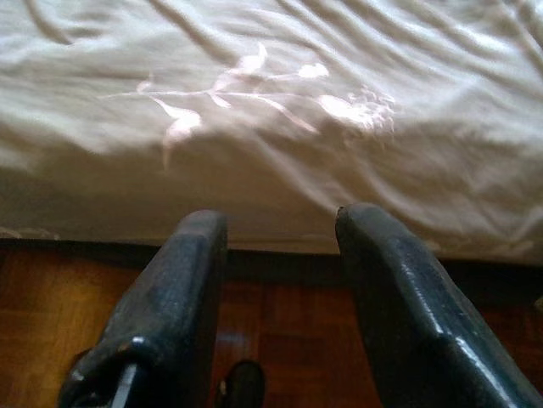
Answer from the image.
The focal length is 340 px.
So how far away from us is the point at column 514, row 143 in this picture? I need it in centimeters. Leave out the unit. 30.6
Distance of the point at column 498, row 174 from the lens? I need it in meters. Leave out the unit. 0.311
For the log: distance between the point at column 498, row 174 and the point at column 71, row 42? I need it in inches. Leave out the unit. 16.5
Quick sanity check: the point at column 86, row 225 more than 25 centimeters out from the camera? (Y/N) Y
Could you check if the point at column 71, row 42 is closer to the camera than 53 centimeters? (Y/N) Y
